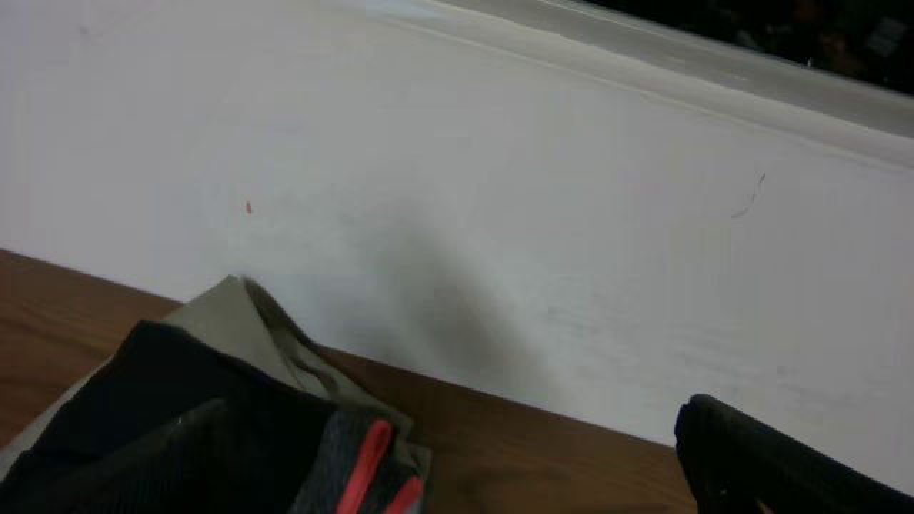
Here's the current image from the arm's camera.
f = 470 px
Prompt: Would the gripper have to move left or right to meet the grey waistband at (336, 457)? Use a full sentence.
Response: Compared with the jaws, the grey waistband at (336, 457) is off to the left.

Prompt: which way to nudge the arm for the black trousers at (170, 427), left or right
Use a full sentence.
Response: Relative to the end effector, the black trousers at (170, 427) falls on the left.

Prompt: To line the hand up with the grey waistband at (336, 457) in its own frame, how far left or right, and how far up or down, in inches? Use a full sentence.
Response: The sideways and vertical offset from the gripper's axis to the grey waistband at (336, 457) is 3.3 inches left and 7.5 inches down.

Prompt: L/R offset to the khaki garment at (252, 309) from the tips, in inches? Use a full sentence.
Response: To line the gripper up with the khaki garment at (252, 309), it needs to move 7.0 inches left.

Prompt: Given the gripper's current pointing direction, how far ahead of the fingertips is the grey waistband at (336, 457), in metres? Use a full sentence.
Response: Measured along the approach axis, the fingertips are short of the grey waistband at (336, 457) by 0.154 metres.

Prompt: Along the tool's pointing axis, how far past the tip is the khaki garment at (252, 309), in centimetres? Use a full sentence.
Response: Looking down the gripper's axis, the fingertips are behind the khaki garment at (252, 309) by 26.6 centimetres.

